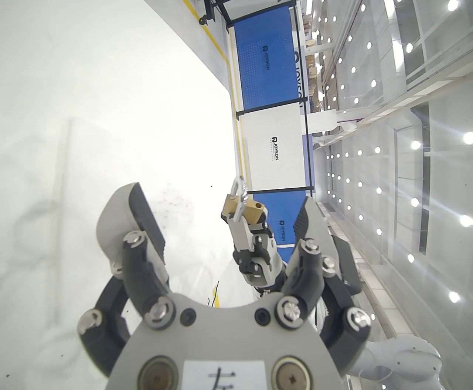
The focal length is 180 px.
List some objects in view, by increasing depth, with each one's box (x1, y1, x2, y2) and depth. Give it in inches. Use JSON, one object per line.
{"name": "blue partition panel", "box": [234, 7, 299, 110], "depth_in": 98.3}
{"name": "white partition panel", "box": [239, 103, 306, 191], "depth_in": 106.5}
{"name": "blue partition panel", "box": [253, 191, 306, 245], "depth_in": 112.5}

